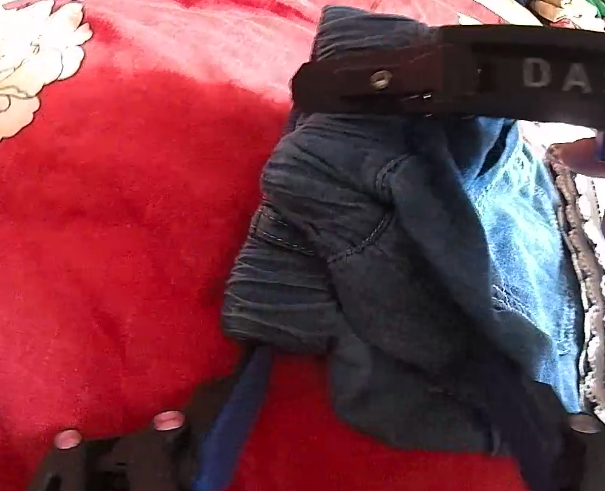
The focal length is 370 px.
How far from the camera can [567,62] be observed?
0.154 feet

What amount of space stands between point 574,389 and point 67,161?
9.18 inches

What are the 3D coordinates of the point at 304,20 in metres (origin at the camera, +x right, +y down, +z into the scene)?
(-0.006, -0.159, 0.232)

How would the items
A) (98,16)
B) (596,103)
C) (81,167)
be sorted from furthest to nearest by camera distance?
(98,16)
(81,167)
(596,103)

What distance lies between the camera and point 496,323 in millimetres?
87

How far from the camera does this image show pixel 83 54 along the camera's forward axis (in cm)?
13.4

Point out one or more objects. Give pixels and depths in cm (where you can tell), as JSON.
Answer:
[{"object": "red flowered blanket", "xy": [101, 202], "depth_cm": 11.1}, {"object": "white lace hem", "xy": [587, 264]}]

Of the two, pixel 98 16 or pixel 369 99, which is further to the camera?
pixel 98 16

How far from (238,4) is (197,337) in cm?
22.8

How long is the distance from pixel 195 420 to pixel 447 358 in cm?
7.0

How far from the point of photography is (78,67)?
0.427 ft

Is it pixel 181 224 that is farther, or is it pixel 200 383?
pixel 181 224

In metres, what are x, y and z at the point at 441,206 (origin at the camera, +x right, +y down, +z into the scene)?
(0.034, -0.010, 0.088)

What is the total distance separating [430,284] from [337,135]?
1.82 inches

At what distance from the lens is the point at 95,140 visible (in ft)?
0.390

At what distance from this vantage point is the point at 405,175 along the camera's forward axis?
0.088 metres

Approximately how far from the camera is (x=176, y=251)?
0.112m

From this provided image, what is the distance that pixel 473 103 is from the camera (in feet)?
0.203
